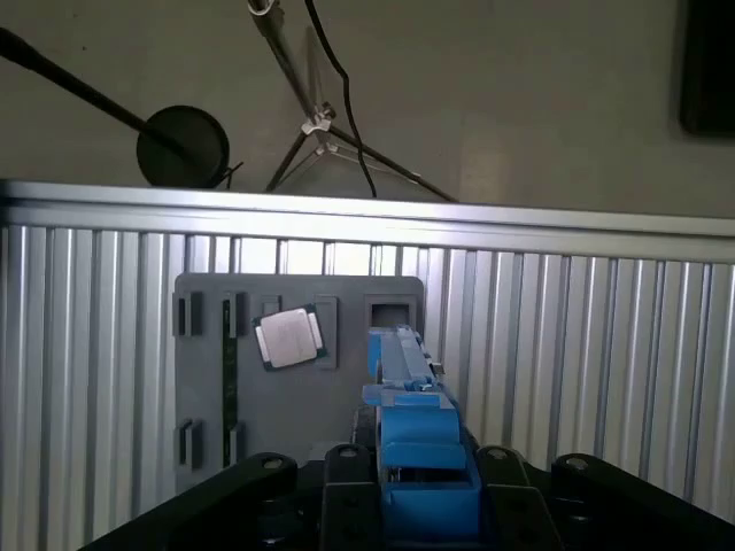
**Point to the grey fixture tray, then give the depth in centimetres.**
x=207, y=402, 37.2 centimeters

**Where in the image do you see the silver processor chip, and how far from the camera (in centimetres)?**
x=288, y=338, 36.4 centimeters

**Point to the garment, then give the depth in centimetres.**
no garment visible

